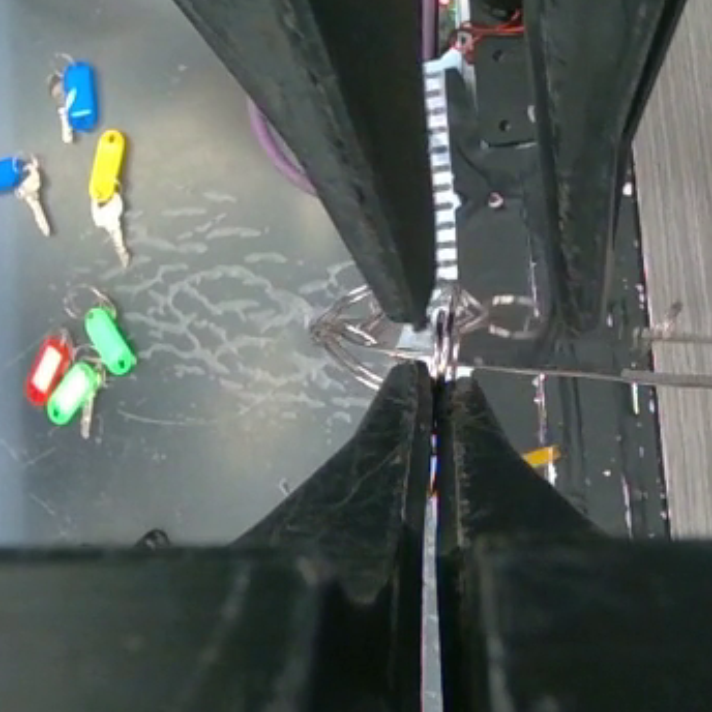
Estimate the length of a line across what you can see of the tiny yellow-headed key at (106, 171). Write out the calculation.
True size ~ 5.0 cm
Edges: (100, 204), (114, 131)
Apparent size = sqrt((114 - 100)**2 + (204 - 131)**2) = 74 px
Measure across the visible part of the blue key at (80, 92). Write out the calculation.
True size ~ 4.8 cm
Edges: (78, 62), (83, 130)
Apparent size = sqrt((83 - 78)**2 + (130 - 62)**2) = 68 px
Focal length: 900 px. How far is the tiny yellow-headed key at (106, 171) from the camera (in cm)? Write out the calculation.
Distance = focal length * true size / apparent size = 900 * 5.0 / 74 = 60.8 cm
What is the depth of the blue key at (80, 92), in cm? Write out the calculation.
Distance = focal length * true size / apparent size = 900 * 4.8 / 68 = 63.5 cm
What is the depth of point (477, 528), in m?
0.08
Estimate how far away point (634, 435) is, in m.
0.46
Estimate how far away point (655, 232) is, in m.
0.47
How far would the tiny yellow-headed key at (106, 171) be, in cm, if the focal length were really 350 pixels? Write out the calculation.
Distance = focal length * true size / apparent size = 350 * 5.0 / 74 = 23.6 cm
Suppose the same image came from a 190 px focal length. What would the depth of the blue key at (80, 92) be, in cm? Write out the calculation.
Distance = focal length * true size / apparent size = 190 * 4.8 / 68 = 13.4 cm
